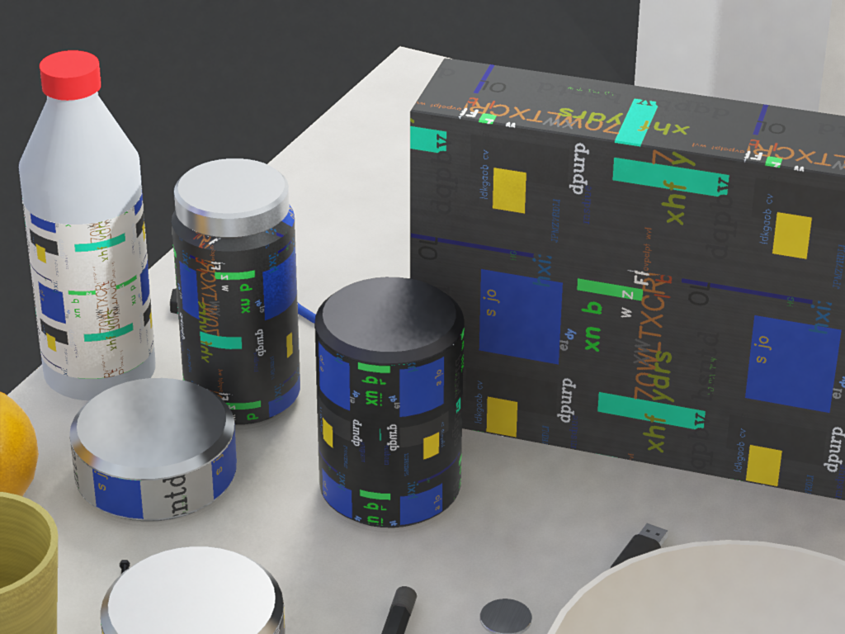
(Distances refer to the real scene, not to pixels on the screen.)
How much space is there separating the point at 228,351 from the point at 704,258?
0.256 meters

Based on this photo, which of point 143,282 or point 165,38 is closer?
point 143,282

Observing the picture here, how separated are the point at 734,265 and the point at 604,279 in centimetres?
6.7

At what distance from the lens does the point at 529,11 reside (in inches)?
120.35

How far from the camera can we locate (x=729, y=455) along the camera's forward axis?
3.610ft

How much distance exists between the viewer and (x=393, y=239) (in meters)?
1.303

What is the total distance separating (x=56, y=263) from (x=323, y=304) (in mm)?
161

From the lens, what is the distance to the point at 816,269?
3.359 feet

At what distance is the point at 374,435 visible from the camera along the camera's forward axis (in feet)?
3.404

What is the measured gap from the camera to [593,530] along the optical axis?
107.4 centimetres

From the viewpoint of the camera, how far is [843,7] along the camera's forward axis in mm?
2393

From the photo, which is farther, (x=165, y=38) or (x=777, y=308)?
(x=165, y=38)

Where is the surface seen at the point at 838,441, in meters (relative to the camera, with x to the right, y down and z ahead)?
(0.212, 0.063, 1.075)

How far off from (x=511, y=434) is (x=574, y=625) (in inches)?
7.91

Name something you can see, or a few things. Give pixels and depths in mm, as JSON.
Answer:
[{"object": "coin", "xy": [506, 617], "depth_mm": 1018}]

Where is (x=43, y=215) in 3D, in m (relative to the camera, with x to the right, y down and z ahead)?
(-0.198, -0.053, 1.102)

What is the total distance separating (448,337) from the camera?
1026 millimetres
